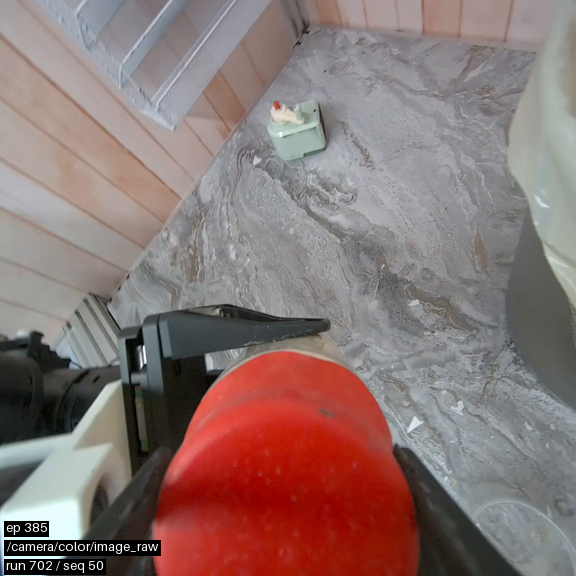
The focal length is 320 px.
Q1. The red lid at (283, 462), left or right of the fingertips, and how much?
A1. 0.1 centimetres to the left, roughly.

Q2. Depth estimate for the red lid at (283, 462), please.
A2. 7.1 centimetres from the camera.

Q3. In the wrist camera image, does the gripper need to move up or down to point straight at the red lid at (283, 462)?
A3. I'd say up.

